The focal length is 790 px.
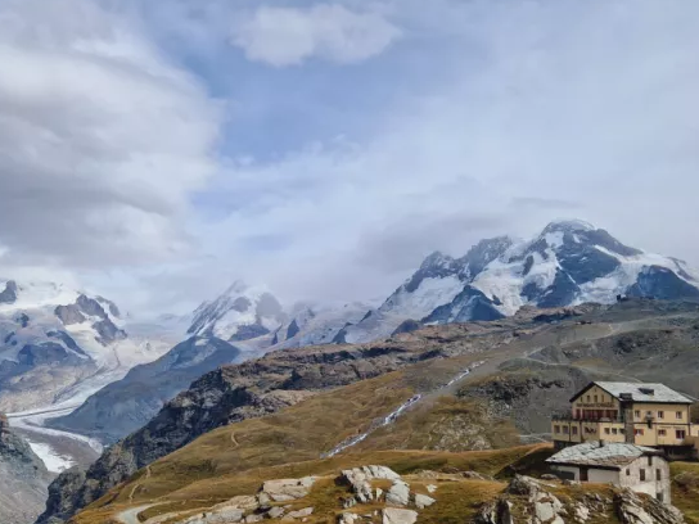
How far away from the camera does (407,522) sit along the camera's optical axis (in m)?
78.9

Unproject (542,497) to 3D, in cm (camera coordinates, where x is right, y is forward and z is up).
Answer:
(1805, 7319, -2199)

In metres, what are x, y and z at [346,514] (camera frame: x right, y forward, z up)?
(-0.32, 79.78, -25.64)

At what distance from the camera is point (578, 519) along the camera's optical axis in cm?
7167

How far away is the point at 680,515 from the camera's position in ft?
239

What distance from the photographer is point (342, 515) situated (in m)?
79.5

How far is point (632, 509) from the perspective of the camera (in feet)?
236

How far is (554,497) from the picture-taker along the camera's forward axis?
73435 millimetres

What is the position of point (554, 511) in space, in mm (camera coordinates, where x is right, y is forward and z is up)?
(18803, 71936, -22916)

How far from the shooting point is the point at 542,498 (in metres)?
73.0

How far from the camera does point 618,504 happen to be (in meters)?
72.9

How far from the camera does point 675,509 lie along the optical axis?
73066 mm
